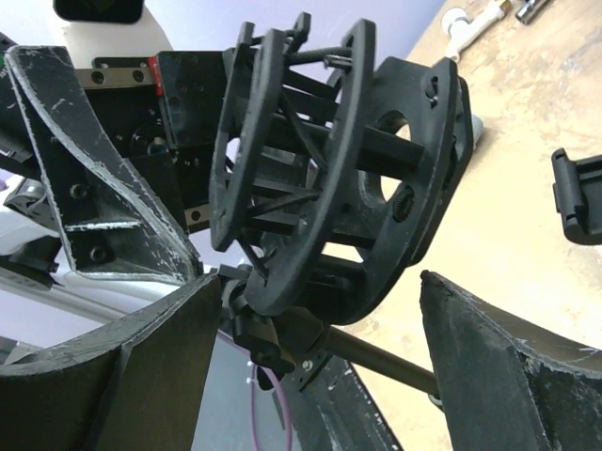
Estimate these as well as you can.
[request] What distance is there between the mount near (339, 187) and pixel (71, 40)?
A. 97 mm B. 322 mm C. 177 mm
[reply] C
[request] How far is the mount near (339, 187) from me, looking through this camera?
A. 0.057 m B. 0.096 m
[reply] B
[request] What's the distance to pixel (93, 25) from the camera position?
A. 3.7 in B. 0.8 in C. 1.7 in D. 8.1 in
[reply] D
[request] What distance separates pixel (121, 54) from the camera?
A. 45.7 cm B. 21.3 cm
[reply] B
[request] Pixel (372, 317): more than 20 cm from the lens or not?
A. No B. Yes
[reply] B
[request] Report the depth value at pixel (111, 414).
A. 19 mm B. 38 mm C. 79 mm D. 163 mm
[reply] C
